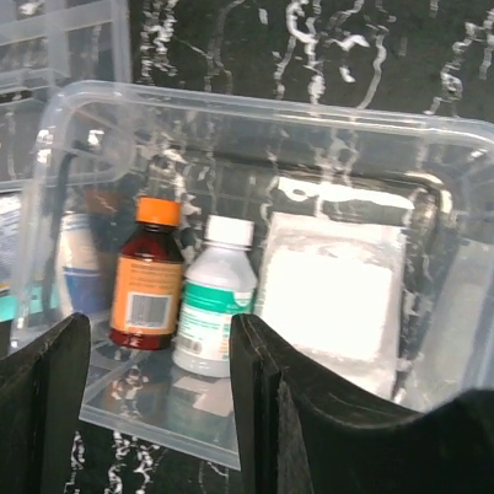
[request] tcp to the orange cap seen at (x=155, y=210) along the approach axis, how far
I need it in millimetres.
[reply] 145 mm.
